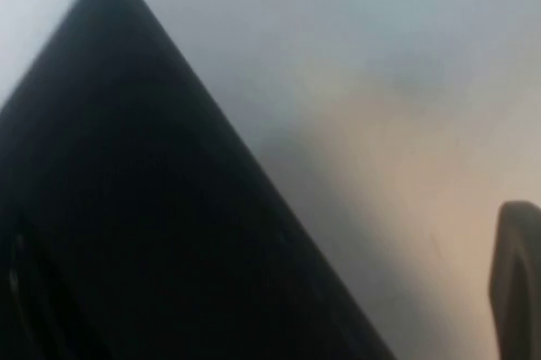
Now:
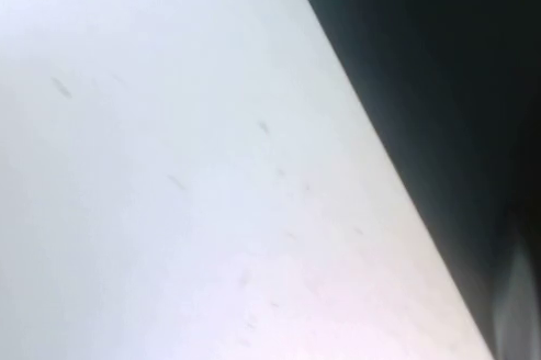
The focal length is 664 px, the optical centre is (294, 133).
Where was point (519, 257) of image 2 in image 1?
on the gripper
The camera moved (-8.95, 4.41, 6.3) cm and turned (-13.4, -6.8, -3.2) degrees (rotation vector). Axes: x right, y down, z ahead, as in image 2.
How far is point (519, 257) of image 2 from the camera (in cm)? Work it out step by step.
In image 1: it moves with the camera, so can't triangulate
Depth by eye ~ 10.4 cm
